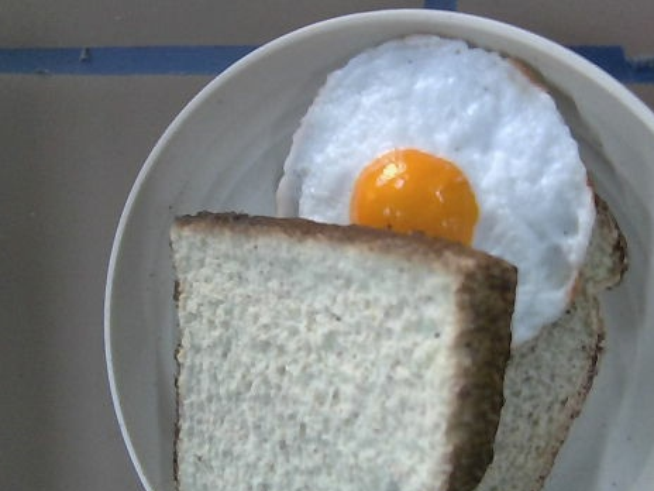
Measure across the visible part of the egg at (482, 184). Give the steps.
True span ≈ 8.7 cm
Edges: (318, 94), (587, 242)
Span in pixels = √((587 - 318)² + (242 - 94)²) = 307 px
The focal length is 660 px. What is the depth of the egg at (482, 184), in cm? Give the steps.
Depth = focal length · true span / span in pixels = 660 · 8.7 / 307 = 18.7 cm
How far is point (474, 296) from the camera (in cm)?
14.5
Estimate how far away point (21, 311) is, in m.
0.279
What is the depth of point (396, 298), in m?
0.154
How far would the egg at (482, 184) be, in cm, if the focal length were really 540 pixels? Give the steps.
Depth = focal length · true span / span in pixels = 540 · 8.7 / 307 = 15.3 cm
